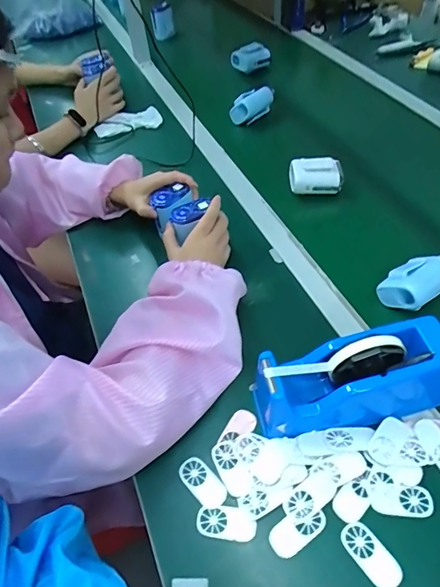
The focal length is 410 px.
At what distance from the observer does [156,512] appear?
0.432m

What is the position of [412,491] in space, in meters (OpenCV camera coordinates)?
(0.193, 0.199, 0.417)

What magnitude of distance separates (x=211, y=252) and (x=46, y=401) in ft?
1.015

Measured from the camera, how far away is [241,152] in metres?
0.937

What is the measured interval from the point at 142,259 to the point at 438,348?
1.459 ft

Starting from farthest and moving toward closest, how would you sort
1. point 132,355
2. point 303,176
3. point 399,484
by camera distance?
point 303,176
point 132,355
point 399,484

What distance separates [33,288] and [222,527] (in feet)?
1.860

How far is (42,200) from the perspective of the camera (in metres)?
0.726

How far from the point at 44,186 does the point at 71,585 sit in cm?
61.4

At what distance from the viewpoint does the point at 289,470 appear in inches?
17.03

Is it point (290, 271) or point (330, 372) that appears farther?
point (290, 271)

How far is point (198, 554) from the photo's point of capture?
15.91 inches

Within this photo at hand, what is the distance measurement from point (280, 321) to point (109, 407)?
0.853 ft

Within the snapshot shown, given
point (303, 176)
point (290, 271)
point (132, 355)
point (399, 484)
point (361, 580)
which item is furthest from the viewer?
point (303, 176)

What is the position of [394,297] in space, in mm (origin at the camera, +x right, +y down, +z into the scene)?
(228, 5, 543)

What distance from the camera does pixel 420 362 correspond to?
0.413 meters

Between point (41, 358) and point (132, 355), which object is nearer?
point (41, 358)

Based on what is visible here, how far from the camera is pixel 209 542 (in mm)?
410

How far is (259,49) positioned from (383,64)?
1.042ft

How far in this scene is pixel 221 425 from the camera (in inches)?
18.99

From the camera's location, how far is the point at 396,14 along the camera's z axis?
1.163 m

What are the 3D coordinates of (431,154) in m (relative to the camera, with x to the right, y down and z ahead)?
(0.432, -0.283, 0.847)
